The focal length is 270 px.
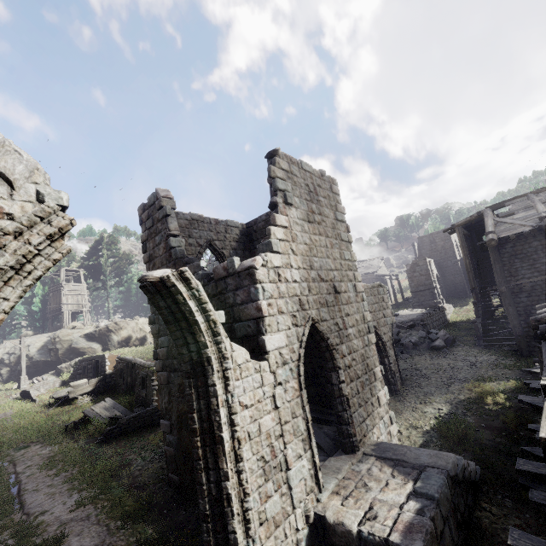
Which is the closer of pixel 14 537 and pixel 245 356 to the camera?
pixel 245 356

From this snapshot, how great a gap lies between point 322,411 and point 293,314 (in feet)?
21.0

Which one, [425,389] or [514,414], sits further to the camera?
[425,389]

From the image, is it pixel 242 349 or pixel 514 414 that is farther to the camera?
pixel 514 414

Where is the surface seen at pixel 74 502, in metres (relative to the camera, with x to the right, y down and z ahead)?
(-6.40, 7.39, 8.80)

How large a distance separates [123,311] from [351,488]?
5614 centimetres

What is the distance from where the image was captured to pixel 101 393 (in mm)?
21391

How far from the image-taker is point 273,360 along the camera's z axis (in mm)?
6445

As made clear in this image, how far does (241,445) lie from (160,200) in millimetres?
8352

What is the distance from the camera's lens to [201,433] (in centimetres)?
506

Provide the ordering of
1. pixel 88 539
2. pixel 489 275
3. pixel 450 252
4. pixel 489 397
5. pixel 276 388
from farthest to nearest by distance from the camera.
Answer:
pixel 450 252, pixel 489 275, pixel 489 397, pixel 88 539, pixel 276 388

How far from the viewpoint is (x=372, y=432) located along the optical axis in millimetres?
8945

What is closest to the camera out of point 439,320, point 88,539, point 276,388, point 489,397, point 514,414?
point 276,388

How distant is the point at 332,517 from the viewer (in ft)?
19.0

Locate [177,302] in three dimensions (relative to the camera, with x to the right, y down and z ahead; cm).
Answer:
(-178, 55, 511)

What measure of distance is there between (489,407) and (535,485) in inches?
261

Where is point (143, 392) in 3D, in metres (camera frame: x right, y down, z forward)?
(-7.90, 7.33, 16.69)

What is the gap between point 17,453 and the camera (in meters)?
12.7

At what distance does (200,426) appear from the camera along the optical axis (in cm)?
508

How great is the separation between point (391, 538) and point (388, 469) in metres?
2.28

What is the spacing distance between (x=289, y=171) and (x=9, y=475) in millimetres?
16094

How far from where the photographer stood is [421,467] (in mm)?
6918

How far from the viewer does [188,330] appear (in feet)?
17.2
